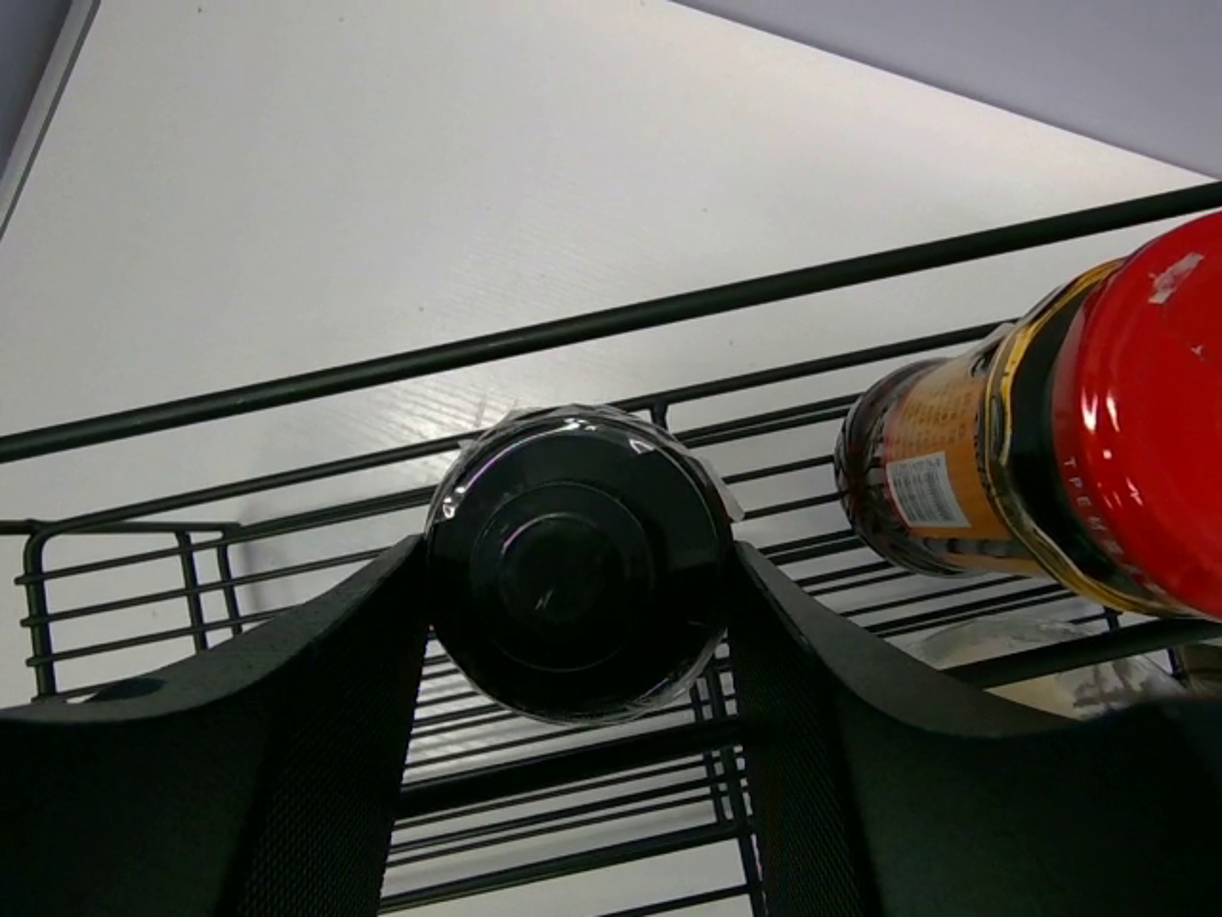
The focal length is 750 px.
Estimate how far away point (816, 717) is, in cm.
9.4
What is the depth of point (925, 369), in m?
0.20
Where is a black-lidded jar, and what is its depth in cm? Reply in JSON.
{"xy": [579, 530], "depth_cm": 13.7}
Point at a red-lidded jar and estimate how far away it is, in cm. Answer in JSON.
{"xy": [1051, 449], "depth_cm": 11.9}
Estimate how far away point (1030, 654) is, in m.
0.14
